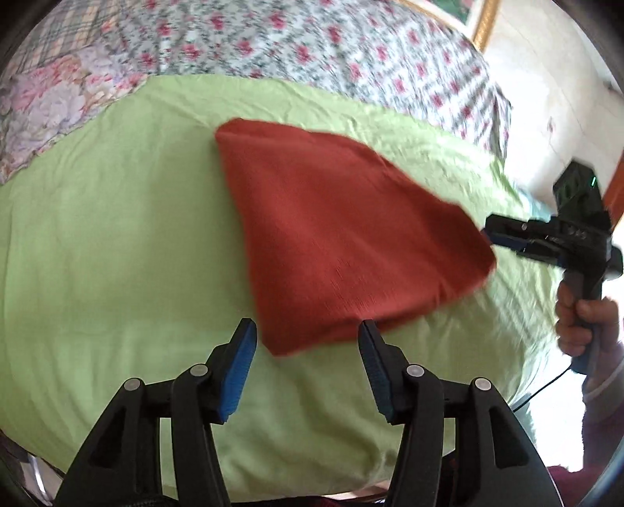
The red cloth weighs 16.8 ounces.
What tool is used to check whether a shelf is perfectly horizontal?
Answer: A spirit level
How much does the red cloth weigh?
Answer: 16.8 ounces
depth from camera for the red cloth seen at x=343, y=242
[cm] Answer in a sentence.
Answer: The distance from the camera to the red cloth seen at x=343, y=242 is 20 centimeters.
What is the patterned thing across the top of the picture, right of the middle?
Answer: It is white fabric with a pink and red floral print.
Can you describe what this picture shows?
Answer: A folded red cloth lies on a light green sheet, with black gripper jaws at the bottom and a hand holding another black device at the right.
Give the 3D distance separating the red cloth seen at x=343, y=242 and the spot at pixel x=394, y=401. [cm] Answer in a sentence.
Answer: distance from the red cloth seen at x=343, y=242 to the spot at pixel x=394, y=401 is roughly 15 centimeters
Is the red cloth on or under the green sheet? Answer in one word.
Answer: On
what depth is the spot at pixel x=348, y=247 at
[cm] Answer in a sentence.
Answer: The spot at pixel x=348, y=247 has a depth from the camera of 20 centimeters.
